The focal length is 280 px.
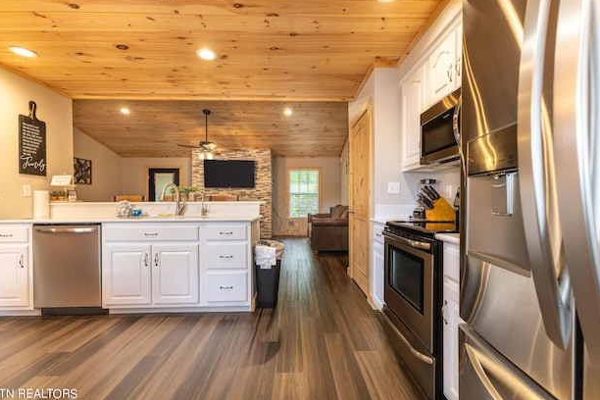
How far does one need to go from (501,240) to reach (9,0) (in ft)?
10.2

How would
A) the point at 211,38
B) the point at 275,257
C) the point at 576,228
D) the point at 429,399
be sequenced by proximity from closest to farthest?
the point at 576,228 → the point at 429,399 → the point at 211,38 → the point at 275,257

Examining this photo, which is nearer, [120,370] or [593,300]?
[593,300]

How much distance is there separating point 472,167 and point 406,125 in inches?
70.9

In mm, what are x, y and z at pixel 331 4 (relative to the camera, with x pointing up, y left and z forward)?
(1342, -220, 1942)

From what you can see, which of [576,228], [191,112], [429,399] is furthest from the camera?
[191,112]

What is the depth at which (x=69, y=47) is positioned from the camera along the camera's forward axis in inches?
97.5

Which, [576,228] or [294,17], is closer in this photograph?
[576,228]

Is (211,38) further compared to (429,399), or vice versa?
(211,38)

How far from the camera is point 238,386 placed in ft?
5.29

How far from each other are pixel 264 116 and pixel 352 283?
394cm

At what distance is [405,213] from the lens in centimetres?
274

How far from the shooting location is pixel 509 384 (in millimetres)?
743

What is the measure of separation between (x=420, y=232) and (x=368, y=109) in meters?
1.79

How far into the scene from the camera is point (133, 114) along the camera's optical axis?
585cm

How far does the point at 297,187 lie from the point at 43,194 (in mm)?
5923

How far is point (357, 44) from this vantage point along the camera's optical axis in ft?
7.94

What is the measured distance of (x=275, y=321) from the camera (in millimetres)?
2448

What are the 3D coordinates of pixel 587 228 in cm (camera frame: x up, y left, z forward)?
(-4, -43, 41)

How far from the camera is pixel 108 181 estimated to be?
7.56 meters

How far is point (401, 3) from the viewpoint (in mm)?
1940

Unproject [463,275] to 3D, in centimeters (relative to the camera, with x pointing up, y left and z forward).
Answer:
(-26, -56, 96)

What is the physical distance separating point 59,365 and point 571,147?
8.81 ft
